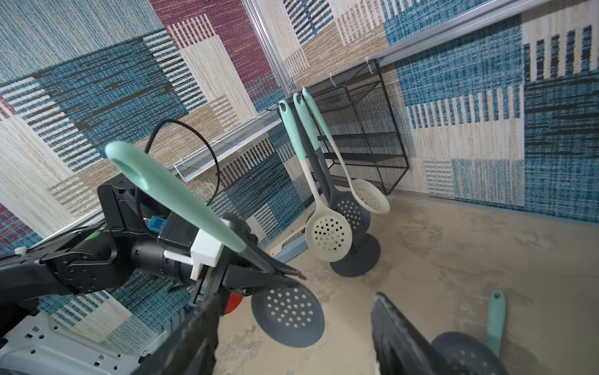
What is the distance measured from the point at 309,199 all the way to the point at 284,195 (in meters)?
0.131

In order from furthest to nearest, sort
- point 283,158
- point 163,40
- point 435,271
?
point 283,158
point 163,40
point 435,271

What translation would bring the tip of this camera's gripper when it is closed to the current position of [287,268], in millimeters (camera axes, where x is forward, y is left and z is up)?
(145, 11, -37)

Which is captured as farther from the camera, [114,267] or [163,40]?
[163,40]

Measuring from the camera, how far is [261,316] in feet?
0.945

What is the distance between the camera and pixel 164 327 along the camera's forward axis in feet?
2.292

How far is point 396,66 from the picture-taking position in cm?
50.3

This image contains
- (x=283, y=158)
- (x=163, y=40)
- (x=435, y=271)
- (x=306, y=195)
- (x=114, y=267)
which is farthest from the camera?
(x=306, y=195)

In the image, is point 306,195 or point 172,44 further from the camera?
point 306,195

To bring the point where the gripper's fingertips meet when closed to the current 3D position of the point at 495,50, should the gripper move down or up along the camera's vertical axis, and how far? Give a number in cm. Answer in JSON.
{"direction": "up", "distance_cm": 27.3}

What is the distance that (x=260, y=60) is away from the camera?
0.774 meters

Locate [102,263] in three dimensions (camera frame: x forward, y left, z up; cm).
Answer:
(24.8, 22.9, -8.6)

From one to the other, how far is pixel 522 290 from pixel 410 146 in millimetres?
369

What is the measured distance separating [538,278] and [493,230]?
11.2 cm

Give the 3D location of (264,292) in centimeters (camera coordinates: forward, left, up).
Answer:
(28.3, 4.3, -13.4)

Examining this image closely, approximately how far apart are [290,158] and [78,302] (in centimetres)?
77.2

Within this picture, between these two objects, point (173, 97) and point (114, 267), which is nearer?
point (114, 267)

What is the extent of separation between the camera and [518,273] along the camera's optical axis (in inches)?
14.61

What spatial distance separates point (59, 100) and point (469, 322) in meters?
0.974

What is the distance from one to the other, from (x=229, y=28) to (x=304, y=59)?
272mm

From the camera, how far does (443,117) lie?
19.52 inches

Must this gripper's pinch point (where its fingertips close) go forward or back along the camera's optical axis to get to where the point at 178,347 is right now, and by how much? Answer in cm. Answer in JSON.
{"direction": "back", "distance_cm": 3.2}

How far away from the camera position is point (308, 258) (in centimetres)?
63.8

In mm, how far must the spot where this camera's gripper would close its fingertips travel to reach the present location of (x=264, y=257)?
150

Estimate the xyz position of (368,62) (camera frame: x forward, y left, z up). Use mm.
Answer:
(499, -173, 273)

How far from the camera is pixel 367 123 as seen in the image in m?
0.660

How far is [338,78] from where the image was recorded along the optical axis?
0.602m
